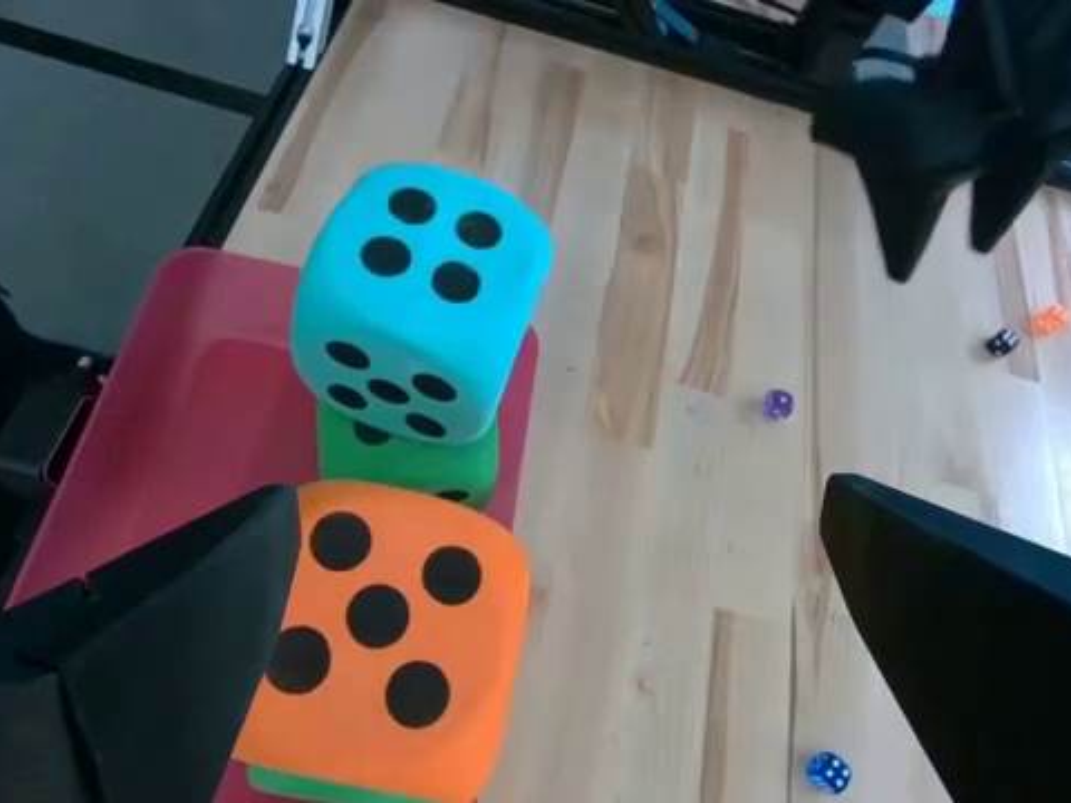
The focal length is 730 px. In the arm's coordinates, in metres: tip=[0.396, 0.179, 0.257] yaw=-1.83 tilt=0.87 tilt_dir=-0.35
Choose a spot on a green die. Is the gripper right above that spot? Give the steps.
Green die: pixel (407, 460)
Where the gripper would land: (505, 649)
Gap right in the image ≈ -0.034 m
Gap up in the image ≈ 0.087 m
Image right, in the arm's axes = (cos(yaw), sin(yaw)) = (cos(-1.83), sin(-1.83)) = (-0.256, -0.967)
Image up, in the arm's axes = (-sin(yaw), cos(yaw)) = (0.967, -0.256)
Move = gap right * image right + gap up * image up = -0.034 * (-0.256, -0.967) + 0.087 * (0.967, -0.256) = (0.093, 0.011) m
New position = tip + move = (0.396, 0.179) + (0.093, 0.011) = (0.489, 0.190) m
Distance to move = sqrt(0.093^2 + 0.011^2) = 0.094 m
Lined up (within 0.02 m)? 0.094 >= 0.02, so no
